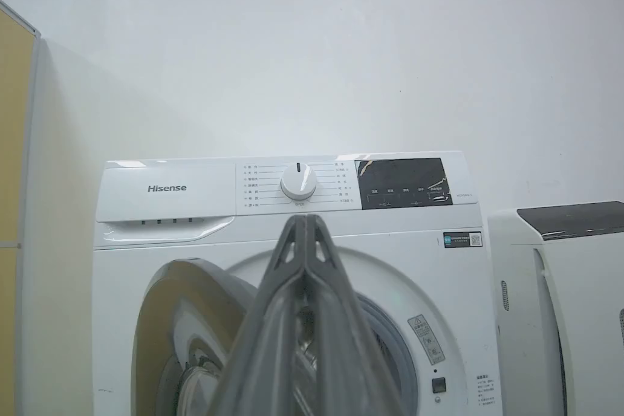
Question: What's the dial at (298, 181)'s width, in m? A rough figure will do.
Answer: 0.06 meters.

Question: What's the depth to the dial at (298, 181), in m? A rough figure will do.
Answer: 0.47 meters.

